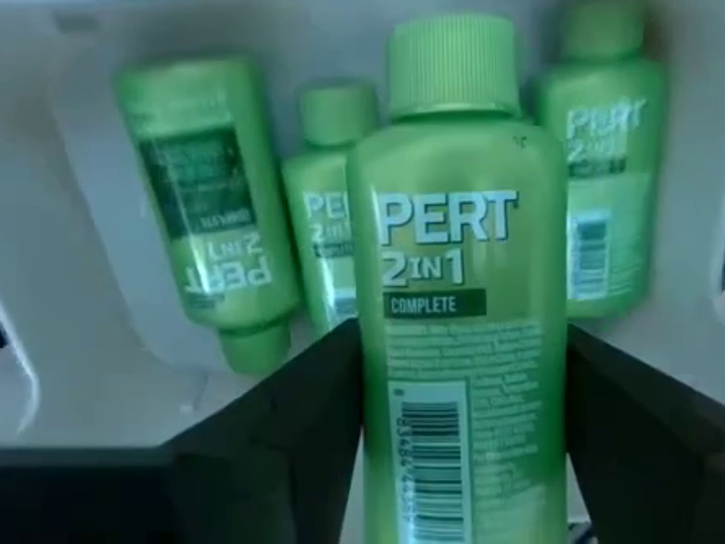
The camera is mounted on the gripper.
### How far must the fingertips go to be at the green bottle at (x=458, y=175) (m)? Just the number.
0.043

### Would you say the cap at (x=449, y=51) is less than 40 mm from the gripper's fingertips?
No

